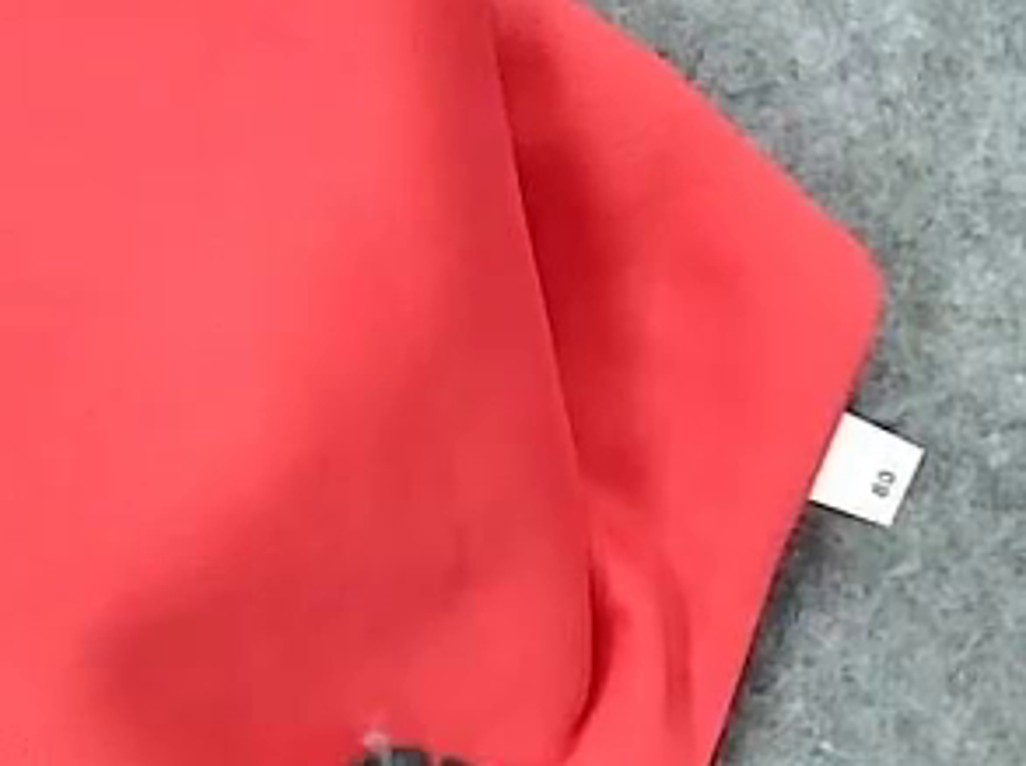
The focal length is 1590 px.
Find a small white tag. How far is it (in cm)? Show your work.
Location: (870, 466)
Edge pixels: (848, 513), (886, 431)
Size in pixels = sqrt((886 - 848)**2 + (513 - 431)**2) = 90 px
Real size ~ 1.5 cm
Distance from the camera = focal length * real size / size in pixels = 1590 * 1.5 / 90 = 26.5 cm
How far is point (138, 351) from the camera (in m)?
0.20
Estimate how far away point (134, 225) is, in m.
0.20
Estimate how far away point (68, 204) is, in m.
0.20
